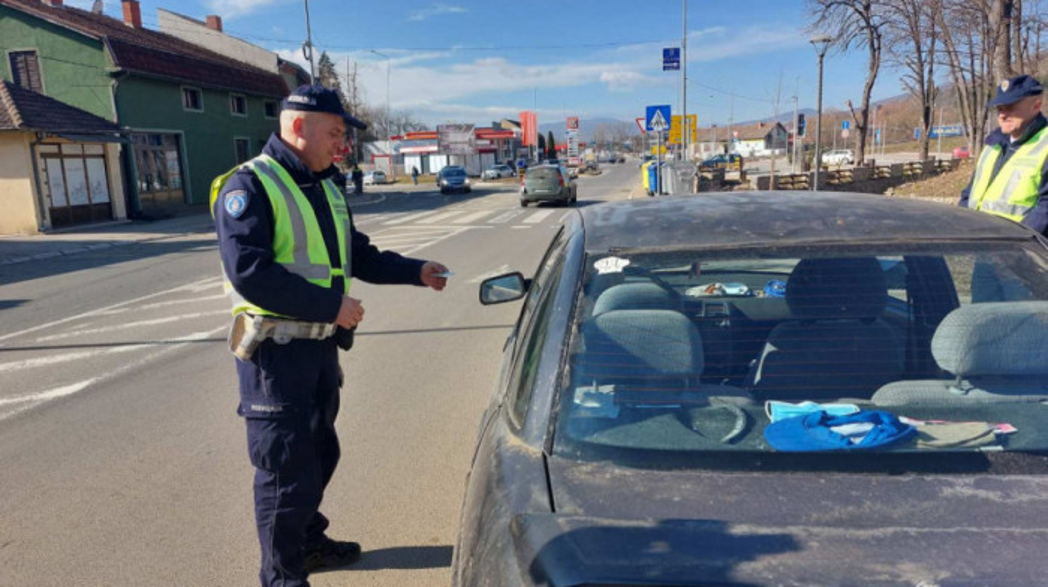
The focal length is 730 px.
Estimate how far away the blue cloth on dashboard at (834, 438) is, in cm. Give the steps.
Edges: (763, 435), (915, 428)
True span ≈ 37.3 cm
Span in the image = √((915 - 763)² + (435 - 428)²) = 152 px
Distance = focal length × true span / span in the image = 730 × 37.3 / 152 = 179.1 cm
